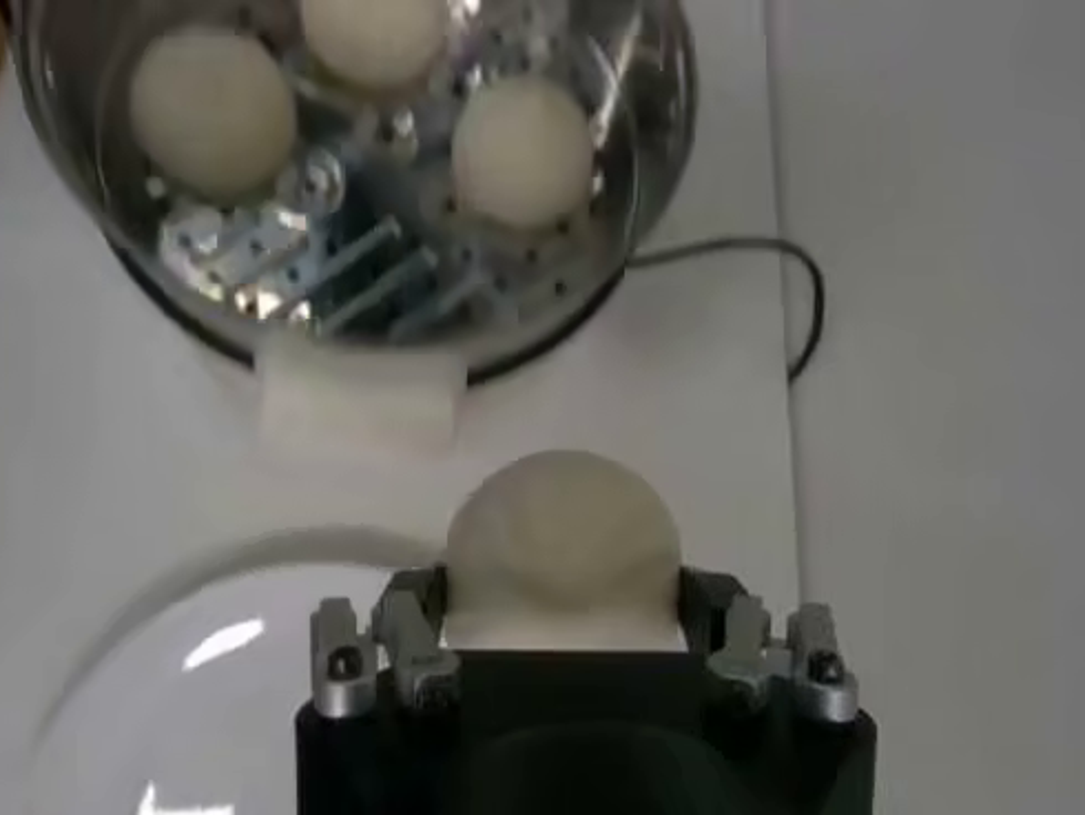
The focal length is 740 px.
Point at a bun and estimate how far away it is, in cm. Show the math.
Position in the image: (563, 543)
Edge pixels: (446, 550), (680, 550)
Size in pixels = 680 - 446 = 234 px
Physical size: about 7.4 cm
Depth = focal length * physical size / size in pixels = 740 * 7.4 / 234 = 23.4 cm
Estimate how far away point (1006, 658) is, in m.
0.503
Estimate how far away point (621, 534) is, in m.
0.230
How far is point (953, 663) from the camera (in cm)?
50.0
